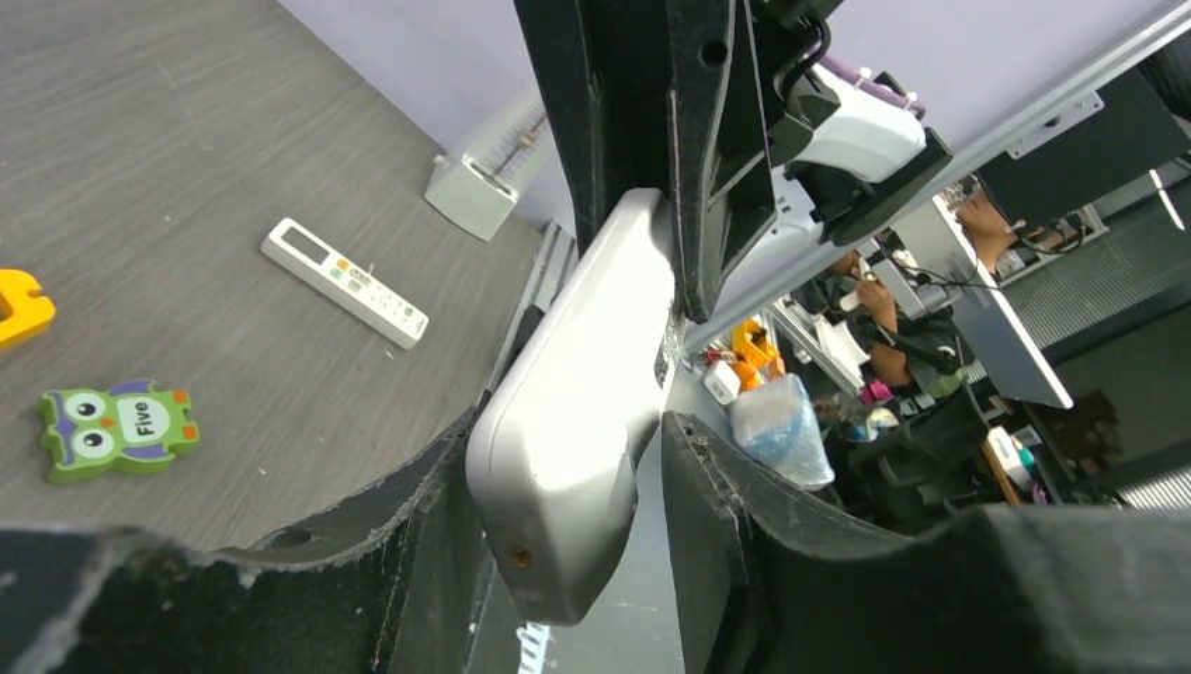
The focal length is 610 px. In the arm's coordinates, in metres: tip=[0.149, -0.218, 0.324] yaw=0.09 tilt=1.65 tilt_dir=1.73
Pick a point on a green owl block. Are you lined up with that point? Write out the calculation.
Green owl block: at (121, 428)
Spot straight below the gripper: (582, 413)
Offset right in the picture ≈ -0.092 m
Offset up in the picture ≈ 0.119 m (measured parallel to the ground, though from here the point appears below the landing spot)
Picture right, in the arm's axes = (cos(yaw), sin(yaw)) = (cos(0.09), sin(0.09)) = (0.996, 0.090)
Picture up, in the arm's axes = (-sin(yaw), cos(yaw)) = (-0.090, 0.996)
Move = offset right · picture right + offset up · picture up = -0.092 · (0.996, 0.090) + 0.119 · (-0.090, 0.996) = (-0.102, 0.110) m
Target = tip + move = (0.149, -0.218) + (-0.102, 0.110) = (0.047, -0.108) m
Distance to move = √((-0.102)² + 0.110²) = 0.150 m
Lined up (within 0.02 m)? 0.150 ≥ 0.02, so no
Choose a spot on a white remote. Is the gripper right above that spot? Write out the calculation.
White remote: at (295, 249)
Spot straight below the gripper: (582, 413)
Offset right in the picture ≈ -0.062 m
Offset up in the picture ≈ 0.320 m
Picture right, in the arm's axes = (cos(yaw), sin(yaw)) = (cos(0.09), sin(0.09)) = (0.996, 0.090)
Picture up, in the arm's axes = (-sin(yaw), cos(yaw)) = (-0.090, 0.996)
Move = offset right · picture right + offset up · picture up = -0.062 · (0.996, 0.090) + 0.320 · (-0.090, 0.996) = (-0.091, 0.313) m
Target = tip + move = (0.149, -0.218) + (-0.091, 0.313) = (0.058, 0.095) m
Distance to move = √((-0.091)² + 0.313²) = 0.326 m
Lined up (within 0.02 m)? 0.326 ≥ 0.02, so no
